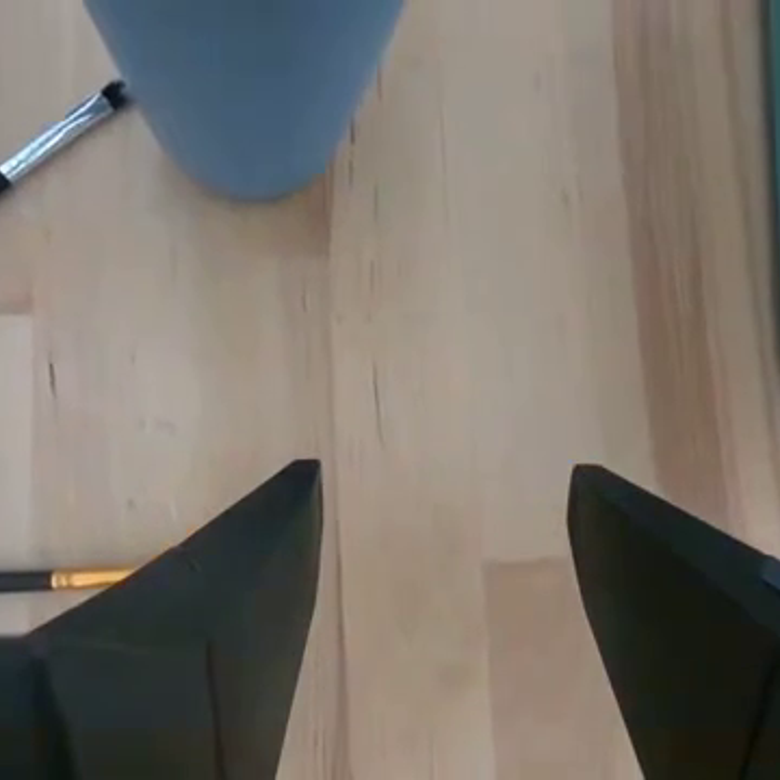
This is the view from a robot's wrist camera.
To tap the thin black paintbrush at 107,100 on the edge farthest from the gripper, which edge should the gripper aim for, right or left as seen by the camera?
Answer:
left
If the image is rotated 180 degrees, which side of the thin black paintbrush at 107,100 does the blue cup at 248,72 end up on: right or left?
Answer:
left
